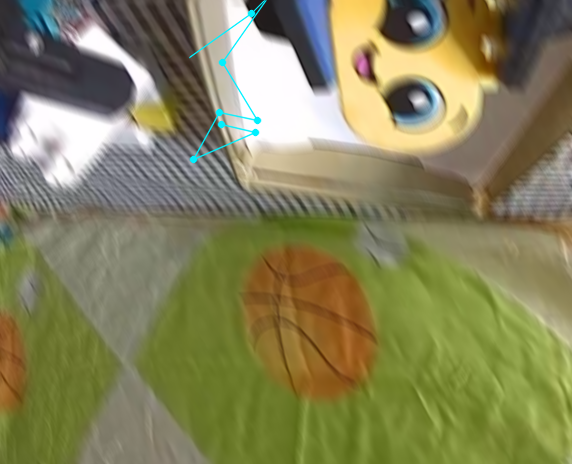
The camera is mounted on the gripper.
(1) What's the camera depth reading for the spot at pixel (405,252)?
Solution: 48.6 cm
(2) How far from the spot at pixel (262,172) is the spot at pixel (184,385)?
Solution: 29.2 cm
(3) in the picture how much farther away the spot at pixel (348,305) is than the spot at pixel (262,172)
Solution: 10.2 cm
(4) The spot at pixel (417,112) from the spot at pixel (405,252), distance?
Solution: 38.1 cm
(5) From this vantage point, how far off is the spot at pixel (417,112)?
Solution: 12.0 cm
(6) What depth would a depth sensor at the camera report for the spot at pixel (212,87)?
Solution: 24.3 cm
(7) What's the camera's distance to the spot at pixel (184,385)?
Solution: 52.6 cm
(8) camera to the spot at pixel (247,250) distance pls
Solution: 54.5 cm
